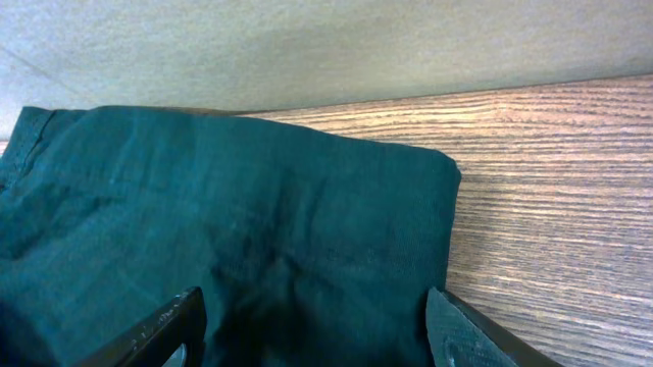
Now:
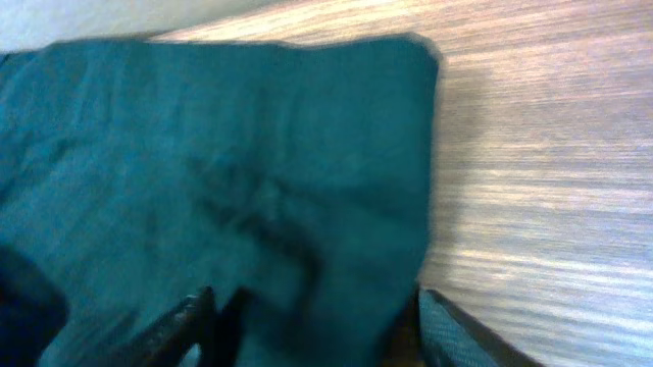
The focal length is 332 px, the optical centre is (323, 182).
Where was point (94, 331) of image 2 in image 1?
out of view
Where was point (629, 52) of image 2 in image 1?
out of view
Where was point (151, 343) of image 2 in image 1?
on the gripper
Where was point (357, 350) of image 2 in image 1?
out of view
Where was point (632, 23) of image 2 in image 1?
out of view
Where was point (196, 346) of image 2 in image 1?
on the gripper
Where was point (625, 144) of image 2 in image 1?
out of view
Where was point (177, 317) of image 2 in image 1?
on the gripper
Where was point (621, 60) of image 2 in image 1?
out of view
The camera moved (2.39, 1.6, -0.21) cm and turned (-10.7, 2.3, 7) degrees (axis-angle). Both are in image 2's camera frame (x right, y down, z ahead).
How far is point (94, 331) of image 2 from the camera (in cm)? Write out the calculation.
In image 1: out of view, so can't triangulate
Depth ≈ 13.2 cm
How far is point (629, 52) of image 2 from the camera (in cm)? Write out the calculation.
In image 1: out of view, so can't triangulate
Depth ≈ 9.9 cm
